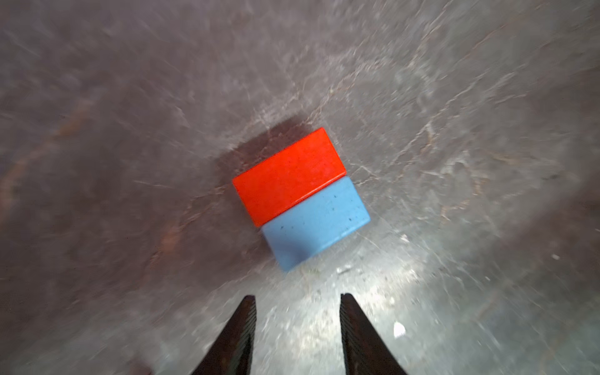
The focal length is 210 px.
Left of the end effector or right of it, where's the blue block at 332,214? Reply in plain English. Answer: Aligning the TCP with the blue block at 332,214 requires a shift to the right.
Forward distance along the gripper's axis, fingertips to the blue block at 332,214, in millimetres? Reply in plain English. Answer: Along where the gripper points, the separation between its tips and the blue block at 332,214 is 38 mm.
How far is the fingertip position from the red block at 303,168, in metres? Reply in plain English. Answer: The red block at 303,168 is located 0.064 m from the end effector's fingertips.
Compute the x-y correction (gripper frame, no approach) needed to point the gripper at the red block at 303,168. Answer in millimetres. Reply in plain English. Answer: The in-plane displacement from the gripper axis to the red block at 303,168 amounts to 3 mm right and 42 mm up.
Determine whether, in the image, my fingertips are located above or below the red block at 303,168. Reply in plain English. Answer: In the image, the fingertips are below the red block at 303,168.
